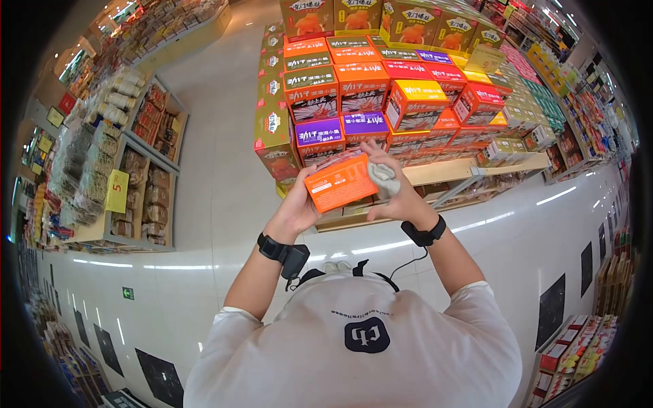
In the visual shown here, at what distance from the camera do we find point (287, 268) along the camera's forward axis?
36.6 centimetres

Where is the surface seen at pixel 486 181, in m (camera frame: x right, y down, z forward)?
(0.996, -0.128, 1.019)

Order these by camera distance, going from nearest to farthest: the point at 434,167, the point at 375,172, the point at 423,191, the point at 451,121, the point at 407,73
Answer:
the point at 375,172
the point at 407,73
the point at 451,121
the point at 434,167
the point at 423,191

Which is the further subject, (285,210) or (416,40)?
(416,40)

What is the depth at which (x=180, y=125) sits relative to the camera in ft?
5.954

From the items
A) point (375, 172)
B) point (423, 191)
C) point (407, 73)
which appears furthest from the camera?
point (423, 191)

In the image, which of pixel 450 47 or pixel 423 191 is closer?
pixel 450 47

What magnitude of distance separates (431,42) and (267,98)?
19.66 inches

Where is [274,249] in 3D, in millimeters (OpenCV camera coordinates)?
(-93, 84, 361)

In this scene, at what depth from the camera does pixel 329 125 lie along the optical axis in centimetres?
51.5

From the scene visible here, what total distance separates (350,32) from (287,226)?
563mm

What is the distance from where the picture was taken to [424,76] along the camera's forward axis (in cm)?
40.7

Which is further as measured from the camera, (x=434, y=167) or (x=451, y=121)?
(x=434, y=167)

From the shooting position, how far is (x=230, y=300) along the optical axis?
346 mm

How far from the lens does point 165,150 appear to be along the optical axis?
5.152ft

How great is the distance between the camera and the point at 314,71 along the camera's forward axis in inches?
16.39

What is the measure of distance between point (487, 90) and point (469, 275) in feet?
1.684

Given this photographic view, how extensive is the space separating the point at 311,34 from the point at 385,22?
0.213m

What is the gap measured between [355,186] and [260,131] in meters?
0.259

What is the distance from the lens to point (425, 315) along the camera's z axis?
0.805 ft

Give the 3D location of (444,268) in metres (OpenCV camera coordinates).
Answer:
(0.246, 0.139, 0.370)

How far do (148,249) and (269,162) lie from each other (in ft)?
5.561

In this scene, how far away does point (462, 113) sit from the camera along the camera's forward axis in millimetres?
480
